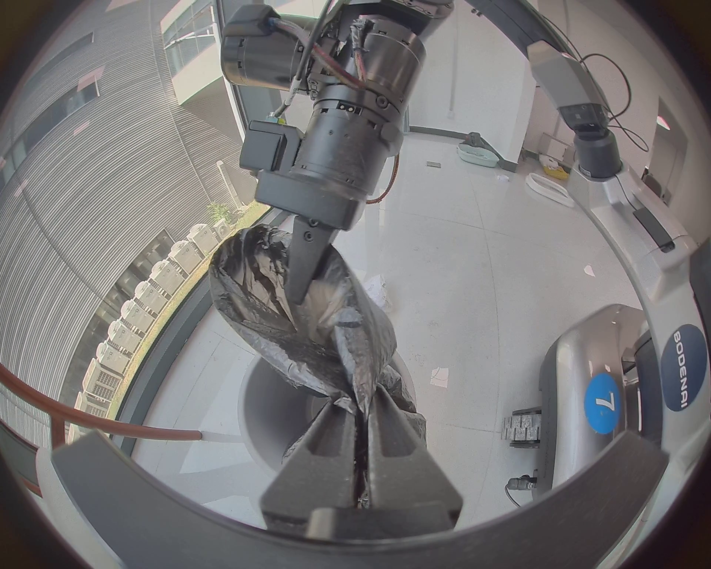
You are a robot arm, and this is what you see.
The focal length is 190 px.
<question>Distance between the surface at 502,137 and the surface at 270,454 please
No need to be exact. Tell me briefly.</question>
<answer>Taking depth into account, the surface at 502,137 and the surface at 270,454 are 100 inches apart.</answer>
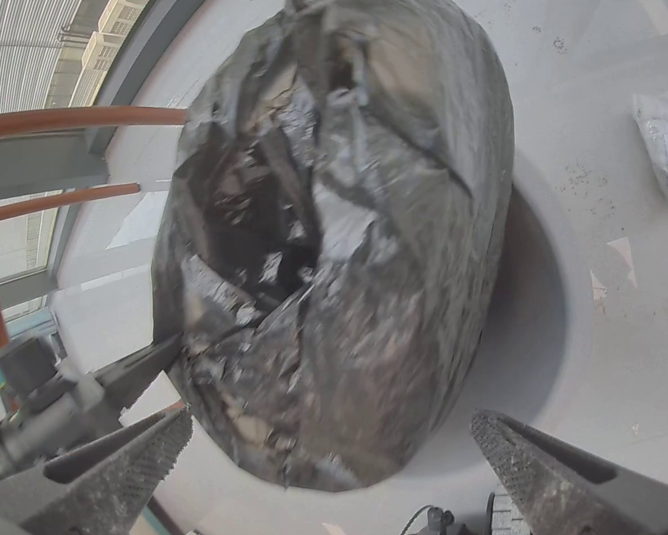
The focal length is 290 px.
<question>Distance between the surface at 550,269 and the surface at 581,406 please
No need to be exact. Tell me briefly.</question>
<answer>Taking depth into account, the surface at 550,269 and the surface at 581,406 are 8 inches apart.</answer>
